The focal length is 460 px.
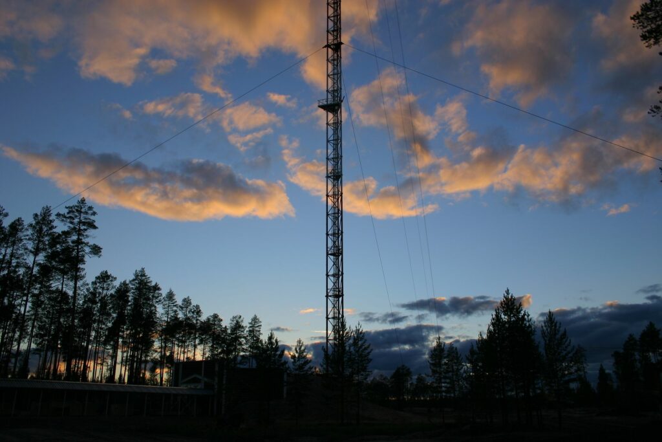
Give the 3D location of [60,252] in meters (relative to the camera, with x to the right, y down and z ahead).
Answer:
(-30.56, 3.50, 51.91)

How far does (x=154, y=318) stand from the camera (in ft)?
253

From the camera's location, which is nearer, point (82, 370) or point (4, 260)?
point (4, 260)

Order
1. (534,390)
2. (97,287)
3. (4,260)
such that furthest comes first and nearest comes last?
(97,287)
(4,260)
(534,390)

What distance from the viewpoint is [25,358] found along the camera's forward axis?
59.0m

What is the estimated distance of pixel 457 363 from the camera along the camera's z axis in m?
61.9

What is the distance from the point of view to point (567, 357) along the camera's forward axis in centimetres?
3875

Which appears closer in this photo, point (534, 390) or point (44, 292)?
point (534, 390)

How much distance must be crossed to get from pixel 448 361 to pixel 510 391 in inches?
597

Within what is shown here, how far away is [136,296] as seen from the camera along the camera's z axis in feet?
245

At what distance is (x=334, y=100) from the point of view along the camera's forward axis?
5650 centimetres

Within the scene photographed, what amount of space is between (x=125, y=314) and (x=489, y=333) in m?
56.3

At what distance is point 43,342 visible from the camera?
60.2m

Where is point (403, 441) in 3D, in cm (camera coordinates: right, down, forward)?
(497, 1506, 3141)

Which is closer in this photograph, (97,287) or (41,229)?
(41,229)

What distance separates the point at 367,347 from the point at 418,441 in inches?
909

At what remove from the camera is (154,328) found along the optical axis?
77.3m

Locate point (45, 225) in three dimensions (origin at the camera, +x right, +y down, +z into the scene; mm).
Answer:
(-31595, 501, 50875)

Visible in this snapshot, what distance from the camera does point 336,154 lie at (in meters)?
56.3

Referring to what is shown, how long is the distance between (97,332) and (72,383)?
1081 inches

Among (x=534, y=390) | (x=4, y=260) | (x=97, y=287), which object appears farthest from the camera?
(x=97, y=287)

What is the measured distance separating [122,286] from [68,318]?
13.1m

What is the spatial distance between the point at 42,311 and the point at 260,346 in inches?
1162
